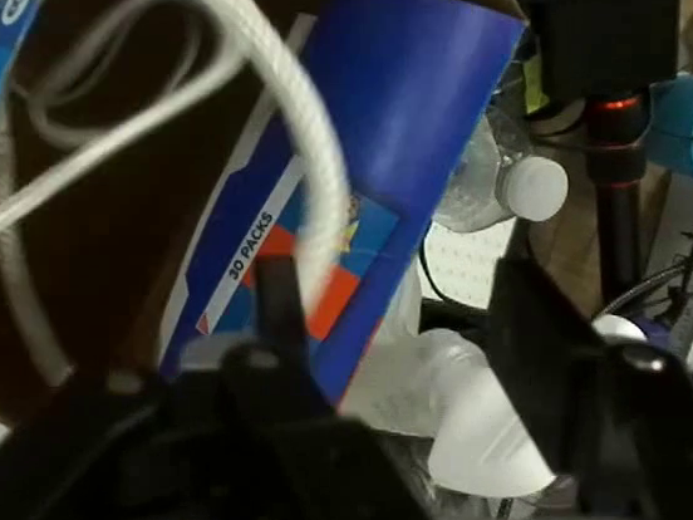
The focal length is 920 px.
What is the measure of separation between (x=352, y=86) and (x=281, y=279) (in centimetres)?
19.2

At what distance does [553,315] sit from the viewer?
14.9 cm

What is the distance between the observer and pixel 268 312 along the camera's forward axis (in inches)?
5.71

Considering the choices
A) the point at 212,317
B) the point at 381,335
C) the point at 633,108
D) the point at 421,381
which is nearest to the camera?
the point at 212,317

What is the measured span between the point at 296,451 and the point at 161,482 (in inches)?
1.00

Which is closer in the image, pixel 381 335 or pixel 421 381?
pixel 421 381

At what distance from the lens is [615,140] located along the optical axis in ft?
2.032

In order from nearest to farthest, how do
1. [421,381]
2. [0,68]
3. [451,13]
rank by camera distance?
1. [0,68]
2. [451,13]
3. [421,381]

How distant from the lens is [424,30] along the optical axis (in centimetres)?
32.1

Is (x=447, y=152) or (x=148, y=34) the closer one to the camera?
(x=447, y=152)

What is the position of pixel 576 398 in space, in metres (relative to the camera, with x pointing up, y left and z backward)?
(-0.020, -0.033, -0.140)

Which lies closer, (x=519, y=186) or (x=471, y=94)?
(x=471, y=94)

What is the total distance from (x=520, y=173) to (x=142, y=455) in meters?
0.327

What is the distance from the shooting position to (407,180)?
32.3cm

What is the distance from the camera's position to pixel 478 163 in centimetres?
44.0

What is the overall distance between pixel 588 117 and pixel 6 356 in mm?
395

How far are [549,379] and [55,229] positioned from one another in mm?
382

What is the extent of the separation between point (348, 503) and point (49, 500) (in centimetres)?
3.1

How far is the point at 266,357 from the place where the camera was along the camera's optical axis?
0.418 ft

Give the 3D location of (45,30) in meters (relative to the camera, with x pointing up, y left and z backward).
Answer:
(0.118, 0.155, -0.454)

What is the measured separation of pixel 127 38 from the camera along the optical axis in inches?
18.88

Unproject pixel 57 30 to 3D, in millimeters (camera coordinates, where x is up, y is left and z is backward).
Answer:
(119, 150, -457)

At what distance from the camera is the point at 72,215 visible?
48.4 cm
